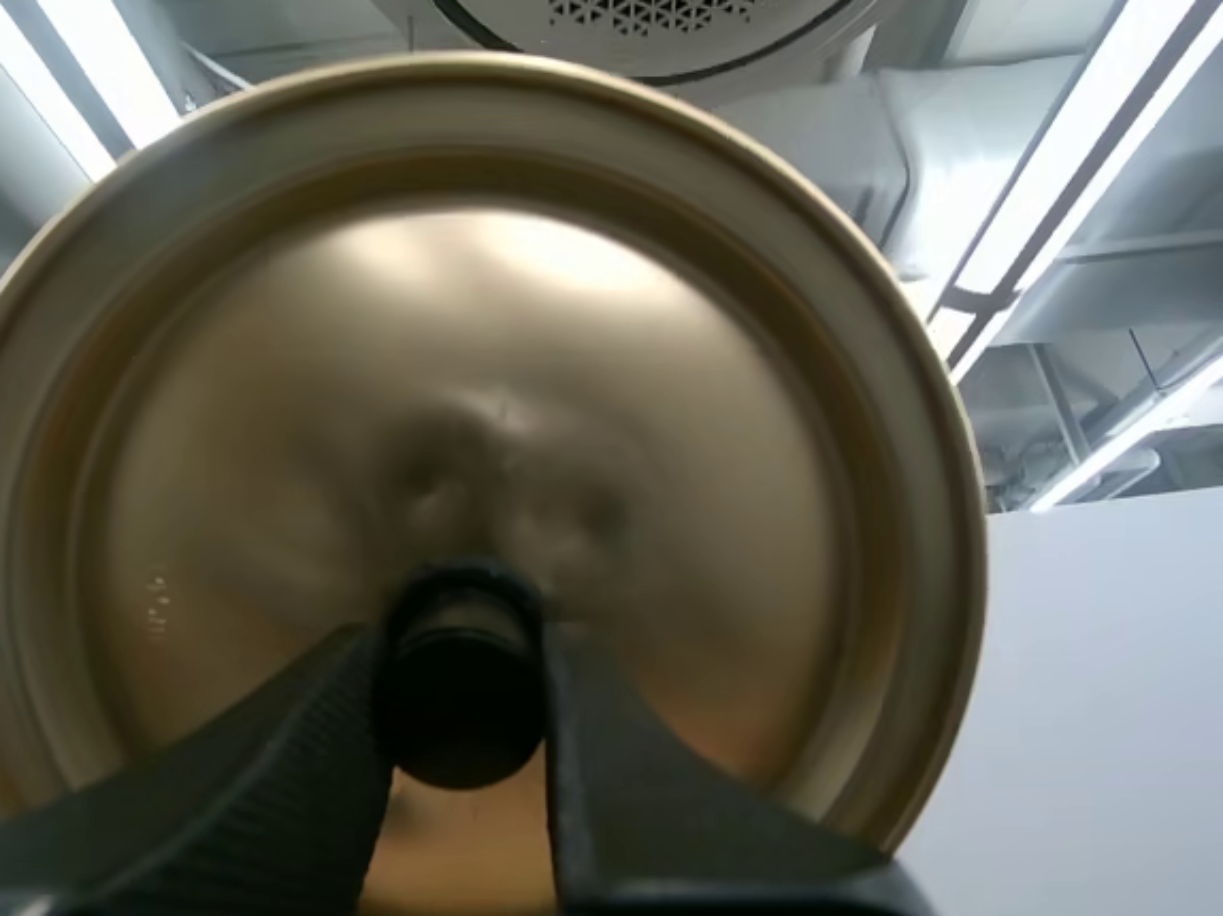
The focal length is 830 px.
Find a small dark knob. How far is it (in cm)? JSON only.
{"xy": [463, 691], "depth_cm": 11.5}
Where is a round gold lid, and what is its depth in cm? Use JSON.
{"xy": [241, 429], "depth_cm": 14.3}
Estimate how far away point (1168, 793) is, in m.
0.44
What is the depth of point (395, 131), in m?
0.13
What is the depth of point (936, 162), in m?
2.17
